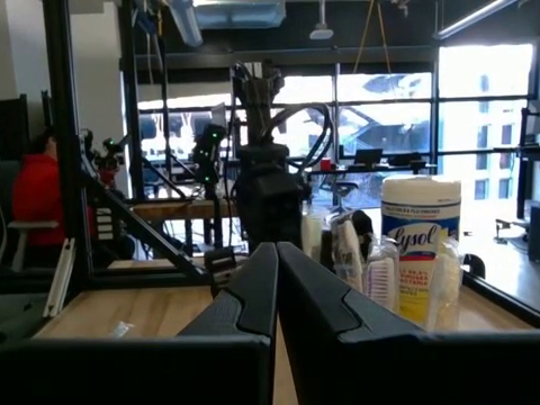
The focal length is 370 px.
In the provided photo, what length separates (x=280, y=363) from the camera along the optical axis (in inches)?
17.85

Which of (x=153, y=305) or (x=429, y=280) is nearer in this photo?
(x=429, y=280)

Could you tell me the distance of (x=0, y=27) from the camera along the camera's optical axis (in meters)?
3.099

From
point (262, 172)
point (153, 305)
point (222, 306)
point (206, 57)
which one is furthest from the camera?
point (206, 57)

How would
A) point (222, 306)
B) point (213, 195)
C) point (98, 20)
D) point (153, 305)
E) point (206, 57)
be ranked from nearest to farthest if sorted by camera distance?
point (222, 306), point (153, 305), point (213, 195), point (98, 20), point (206, 57)

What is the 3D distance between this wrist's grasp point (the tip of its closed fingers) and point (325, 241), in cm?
26.3

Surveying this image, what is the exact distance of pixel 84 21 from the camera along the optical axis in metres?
3.421

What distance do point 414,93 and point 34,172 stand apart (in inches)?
159.52

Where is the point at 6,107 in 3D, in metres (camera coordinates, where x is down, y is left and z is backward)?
(-0.881, 2.448, -3.212)

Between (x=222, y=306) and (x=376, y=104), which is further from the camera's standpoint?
(x=376, y=104)

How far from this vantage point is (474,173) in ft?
14.826

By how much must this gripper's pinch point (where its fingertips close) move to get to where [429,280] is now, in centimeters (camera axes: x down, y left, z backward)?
(8.9, -21.2, -40.2)

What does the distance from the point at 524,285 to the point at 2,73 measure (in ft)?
15.131

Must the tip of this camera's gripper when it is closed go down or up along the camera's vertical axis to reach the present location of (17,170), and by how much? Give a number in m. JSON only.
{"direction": "up", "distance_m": 0.219}

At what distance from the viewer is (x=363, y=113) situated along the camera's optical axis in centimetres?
443.8

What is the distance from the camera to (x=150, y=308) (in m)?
0.608

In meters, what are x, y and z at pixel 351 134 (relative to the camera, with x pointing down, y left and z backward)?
(-0.822, -0.975, -4.487)

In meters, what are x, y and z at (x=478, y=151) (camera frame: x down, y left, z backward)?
(-0.606, -2.461, -4.469)

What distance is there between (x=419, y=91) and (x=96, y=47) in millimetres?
3587

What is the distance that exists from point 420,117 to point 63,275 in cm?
454.7

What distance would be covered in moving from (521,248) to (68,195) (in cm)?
382.5

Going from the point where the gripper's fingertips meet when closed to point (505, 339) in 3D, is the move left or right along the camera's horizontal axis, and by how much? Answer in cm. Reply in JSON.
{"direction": "right", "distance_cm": 1.9}

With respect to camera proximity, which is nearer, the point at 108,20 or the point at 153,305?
the point at 153,305

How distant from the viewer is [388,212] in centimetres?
53.4

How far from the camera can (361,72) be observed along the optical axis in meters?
4.323

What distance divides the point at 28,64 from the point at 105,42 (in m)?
0.757

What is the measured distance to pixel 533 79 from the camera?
442.5 centimetres
